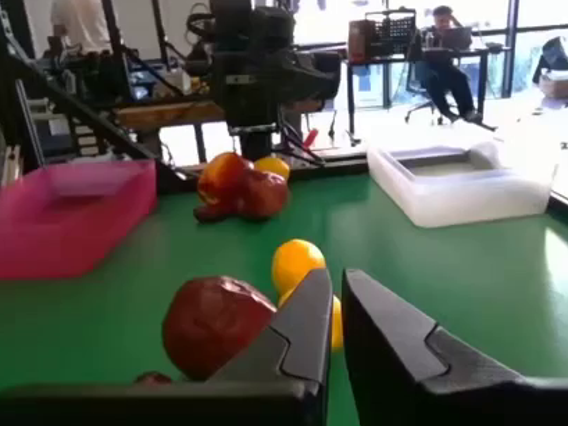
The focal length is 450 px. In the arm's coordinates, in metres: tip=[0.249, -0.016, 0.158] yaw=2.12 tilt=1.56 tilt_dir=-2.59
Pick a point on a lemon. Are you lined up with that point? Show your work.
Lemon: pixel (299, 258)
Spot straight below the gripper: below the picture
Gap right in the picture ≈ -0.024 m
Gap up in the picture ≈ 0.259 m
Picture right, in the arm's axes = (cos(yaw), sin(yaw)) = (cos(2.12), sin(2.12)) = (-0.522, 0.853)
Picture up, in the arm's axes = (-sin(yaw), cos(yaw)) = (-0.853, -0.522)
Move = gap right · picture right + gap up · picture up = -0.024 · (-0.522, 0.853) + 0.259 · (-0.853, -0.522) = (-0.208, -0.156) m
Goal = tip + move = (0.249, -0.016) + (-0.208, -0.156) = (0.041, -0.172) m
Length of the move = √((-0.208)² + (-0.156)²) = 0.260 m
Lined up (within 0.02 m)? 0.260 ≥ 0.02, so no
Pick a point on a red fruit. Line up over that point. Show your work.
Red fruit: pixel (218, 315)
Spot straight below the gripper: below the picture
Gap right in the picture ≈ -0.076 m
Gap up in the picture ≈ 0.161 m
Picture right, in the arm's axes = (cos(yaw), sin(yaw)) = (cos(2.12), sin(2.12)) = (-0.522, 0.853)
Picture up, in the arm's axes = (-sin(yaw), cos(yaw)) = (-0.853, -0.522)
Move = gap right · picture right + gap up · picture up = -0.076 · (-0.522, 0.853) + 0.161 · (-0.853, -0.522) = (-0.098, -0.149) m
Goal = tip + move = (0.249, -0.016) + (-0.098, -0.149) = (0.151, -0.165) m
Length of the move = √((-0.098)² + (-0.149)²) = 0.178 m
Lined up before moving (within 0.02 m)? 0.178 ≥ 0.02, so no
